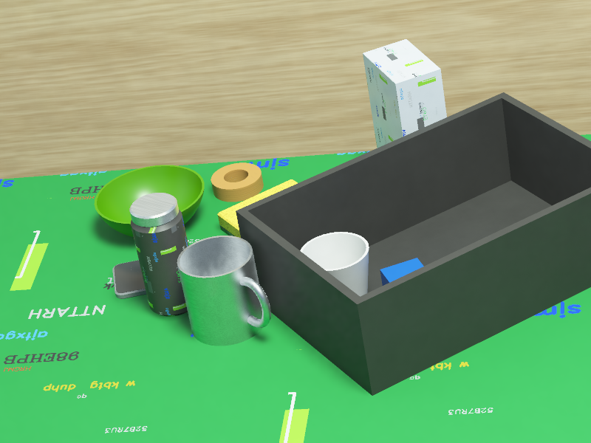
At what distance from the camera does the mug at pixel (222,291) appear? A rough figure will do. 2.3 m.
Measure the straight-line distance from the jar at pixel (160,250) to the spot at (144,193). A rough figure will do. Around 0.3 m.
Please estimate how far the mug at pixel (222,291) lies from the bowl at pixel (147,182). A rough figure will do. I'd say 0.4 m.
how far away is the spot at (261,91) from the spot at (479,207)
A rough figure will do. It comes to 0.6 m.
